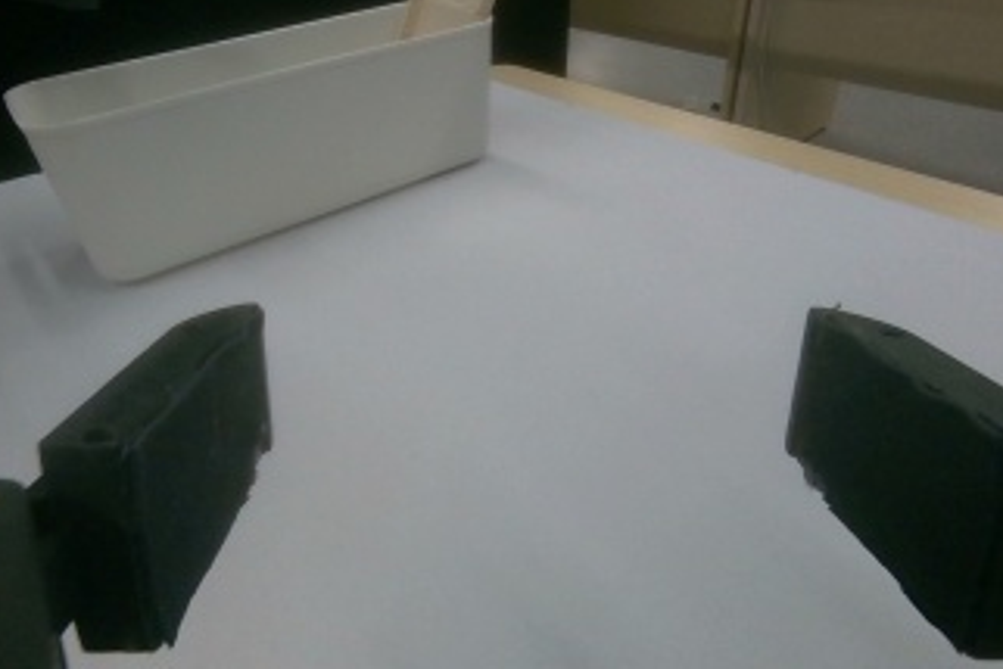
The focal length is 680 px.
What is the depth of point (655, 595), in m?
0.209
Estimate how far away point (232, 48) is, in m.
0.431
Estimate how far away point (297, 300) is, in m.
0.354
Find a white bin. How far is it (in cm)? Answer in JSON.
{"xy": [207, 144], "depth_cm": 35.7}
